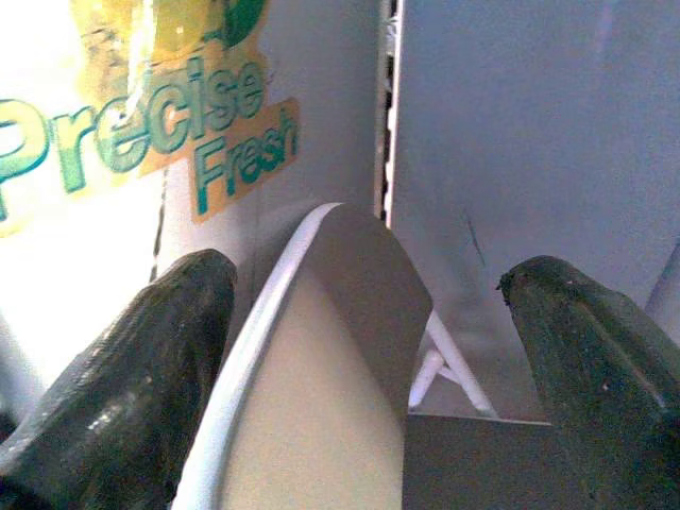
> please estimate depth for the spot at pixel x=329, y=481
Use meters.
The spot at pixel x=329, y=481 sits 0.260 meters from the camera.
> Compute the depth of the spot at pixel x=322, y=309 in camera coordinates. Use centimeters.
The spot at pixel x=322, y=309 sits 30.4 centimeters from the camera.
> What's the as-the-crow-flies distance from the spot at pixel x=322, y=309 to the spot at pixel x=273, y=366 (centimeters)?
Measured in 3D, the distance from the spot at pixel x=322, y=309 to the spot at pixel x=273, y=366 is 7.1 centimeters.
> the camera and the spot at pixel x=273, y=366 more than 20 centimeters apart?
Yes.
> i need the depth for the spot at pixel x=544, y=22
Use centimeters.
The spot at pixel x=544, y=22 sits 47.2 centimeters from the camera.
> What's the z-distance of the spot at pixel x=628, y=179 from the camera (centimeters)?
The camera sees the spot at pixel x=628, y=179 at a depth of 54.5 centimeters.
